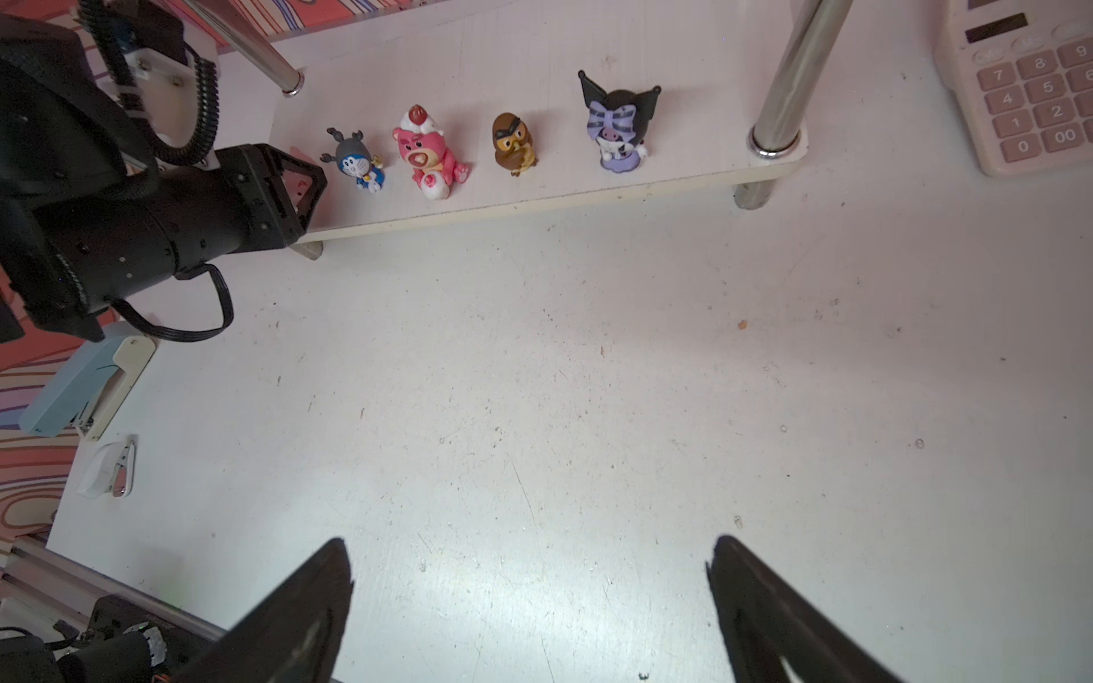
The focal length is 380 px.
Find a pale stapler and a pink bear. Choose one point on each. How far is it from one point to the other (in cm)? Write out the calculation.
Pale stapler: pixel (83, 385), depth ≈ 46.8 cm
Pink bear: pixel (428, 154), depth ≈ 30.5 cm
Difference across the image ≈ 50.2 cm
Depth difference = 46.8 − 30.5 = 16.3 cm
Total distance = √(difference across the image² + depth difference²) = √(50.2² + 16.3²) = 52.8 cm
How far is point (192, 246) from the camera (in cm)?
25.0
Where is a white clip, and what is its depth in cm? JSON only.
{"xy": [110, 470], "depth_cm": 45.1}
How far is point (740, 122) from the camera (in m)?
0.275
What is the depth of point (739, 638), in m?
0.084
